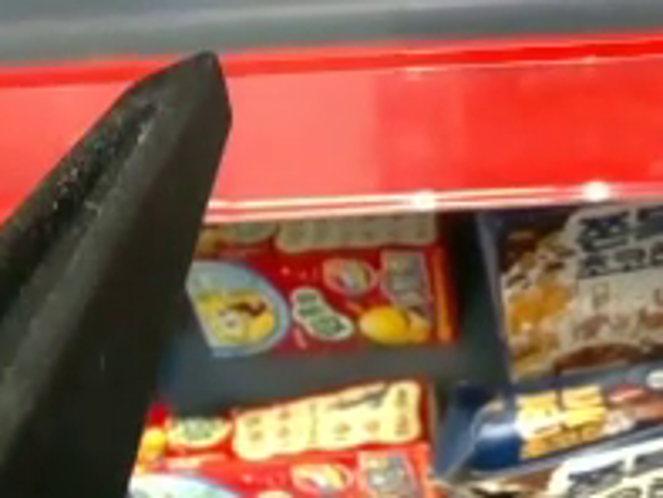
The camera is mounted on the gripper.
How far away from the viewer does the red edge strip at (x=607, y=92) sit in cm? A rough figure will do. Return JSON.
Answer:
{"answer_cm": 24}
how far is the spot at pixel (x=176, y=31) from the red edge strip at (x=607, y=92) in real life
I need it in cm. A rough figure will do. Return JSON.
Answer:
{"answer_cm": 10}
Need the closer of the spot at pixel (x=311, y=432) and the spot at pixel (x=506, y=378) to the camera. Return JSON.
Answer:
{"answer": "spot at pixel (x=311, y=432)"}
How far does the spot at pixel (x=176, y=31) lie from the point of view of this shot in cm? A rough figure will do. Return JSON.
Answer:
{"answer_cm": 26}
